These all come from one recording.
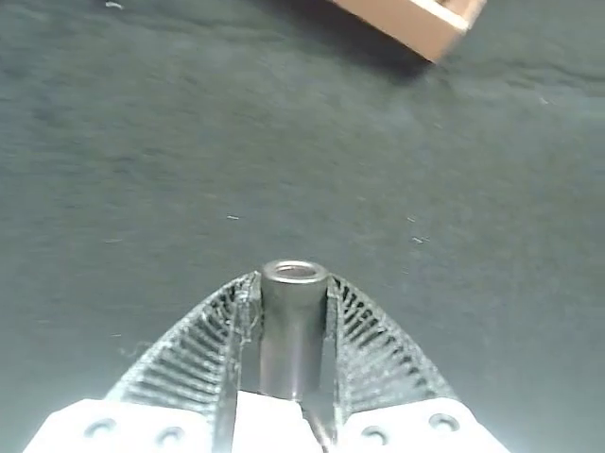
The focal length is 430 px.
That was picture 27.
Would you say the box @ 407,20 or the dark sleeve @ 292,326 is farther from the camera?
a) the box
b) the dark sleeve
a) the box
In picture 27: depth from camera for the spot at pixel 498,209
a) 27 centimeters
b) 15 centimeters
a) 27 centimeters
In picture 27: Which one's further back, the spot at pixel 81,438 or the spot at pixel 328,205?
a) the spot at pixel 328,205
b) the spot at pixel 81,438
a) the spot at pixel 328,205
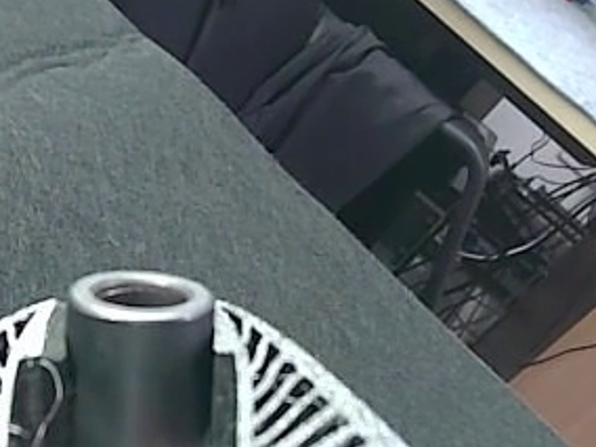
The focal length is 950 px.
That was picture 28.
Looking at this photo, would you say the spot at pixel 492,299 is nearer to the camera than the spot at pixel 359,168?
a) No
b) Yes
a) No
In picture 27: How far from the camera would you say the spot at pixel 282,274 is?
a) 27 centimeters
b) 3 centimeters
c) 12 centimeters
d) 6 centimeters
c) 12 centimeters
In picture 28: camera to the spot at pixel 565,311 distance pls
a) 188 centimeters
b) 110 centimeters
b) 110 centimeters
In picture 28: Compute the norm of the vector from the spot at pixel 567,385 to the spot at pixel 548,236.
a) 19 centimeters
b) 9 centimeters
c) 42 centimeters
a) 19 centimeters
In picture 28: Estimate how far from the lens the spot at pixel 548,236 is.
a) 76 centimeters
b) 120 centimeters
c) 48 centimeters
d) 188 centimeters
b) 120 centimeters
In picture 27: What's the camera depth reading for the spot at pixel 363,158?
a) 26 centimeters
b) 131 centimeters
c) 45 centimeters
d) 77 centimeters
a) 26 centimeters
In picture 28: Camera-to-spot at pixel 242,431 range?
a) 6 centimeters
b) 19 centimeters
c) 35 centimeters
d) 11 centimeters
d) 11 centimeters
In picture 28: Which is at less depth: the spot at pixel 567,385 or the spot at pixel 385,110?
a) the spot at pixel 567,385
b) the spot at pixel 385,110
b) the spot at pixel 385,110
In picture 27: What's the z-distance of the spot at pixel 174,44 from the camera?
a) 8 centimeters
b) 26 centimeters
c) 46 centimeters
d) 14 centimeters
b) 26 centimeters
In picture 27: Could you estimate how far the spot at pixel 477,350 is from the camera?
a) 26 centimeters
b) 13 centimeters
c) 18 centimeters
a) 26 centimeters
